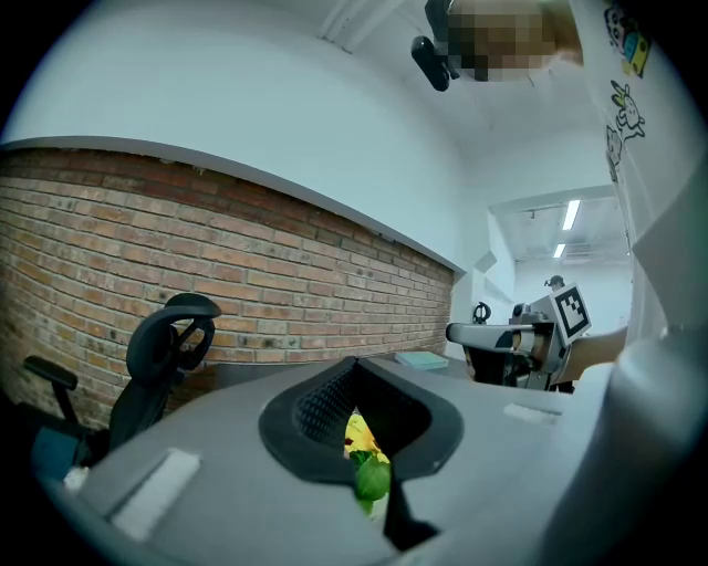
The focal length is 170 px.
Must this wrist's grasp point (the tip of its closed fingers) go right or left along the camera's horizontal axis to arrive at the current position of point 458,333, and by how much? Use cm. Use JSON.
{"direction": "right", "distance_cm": 8.7}

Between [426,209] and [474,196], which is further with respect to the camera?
[474,196]

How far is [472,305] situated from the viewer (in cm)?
129.6

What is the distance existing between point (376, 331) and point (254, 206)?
0.819 meters

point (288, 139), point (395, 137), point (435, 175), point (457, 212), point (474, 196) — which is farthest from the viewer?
point (474, 196)

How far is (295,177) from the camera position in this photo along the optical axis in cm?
49.9

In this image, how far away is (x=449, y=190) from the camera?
1.193m

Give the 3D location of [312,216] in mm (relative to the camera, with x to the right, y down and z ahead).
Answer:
(-187, -271, 676)

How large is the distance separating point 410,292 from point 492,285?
5.983 feet

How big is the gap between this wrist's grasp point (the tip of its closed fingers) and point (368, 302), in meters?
0.750

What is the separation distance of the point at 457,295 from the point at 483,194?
1.055 meters

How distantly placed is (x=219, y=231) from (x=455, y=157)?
2.105m

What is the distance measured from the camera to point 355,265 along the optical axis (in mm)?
807

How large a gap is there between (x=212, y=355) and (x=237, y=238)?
42.6 centimetres

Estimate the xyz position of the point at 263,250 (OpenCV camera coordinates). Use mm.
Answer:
(-341, -107, 566)

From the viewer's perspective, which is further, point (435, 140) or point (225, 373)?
point (435, 140)

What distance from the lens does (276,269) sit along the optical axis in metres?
0.594

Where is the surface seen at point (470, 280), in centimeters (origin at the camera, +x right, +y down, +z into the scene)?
(102.6, 0.8, 132.6)

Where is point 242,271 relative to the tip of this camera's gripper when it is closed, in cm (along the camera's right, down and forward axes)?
(-40.8, -8.2, 41.4)

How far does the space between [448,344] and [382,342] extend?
2.881 ft

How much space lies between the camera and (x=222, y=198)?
469mm

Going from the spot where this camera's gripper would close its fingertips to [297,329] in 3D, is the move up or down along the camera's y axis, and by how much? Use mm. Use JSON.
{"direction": "down", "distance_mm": 152}

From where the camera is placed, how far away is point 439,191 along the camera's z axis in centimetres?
108.0

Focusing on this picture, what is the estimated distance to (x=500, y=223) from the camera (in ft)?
8.657

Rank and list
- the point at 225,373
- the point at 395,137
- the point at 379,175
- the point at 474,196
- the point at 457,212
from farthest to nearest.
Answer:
the point at 474,196 → the point at 457,212 → the point at 395,137 → the point at 379,175 → the point at 225,373

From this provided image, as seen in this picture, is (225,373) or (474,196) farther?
(474,196)

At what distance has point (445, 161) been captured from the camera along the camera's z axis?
1207 mm
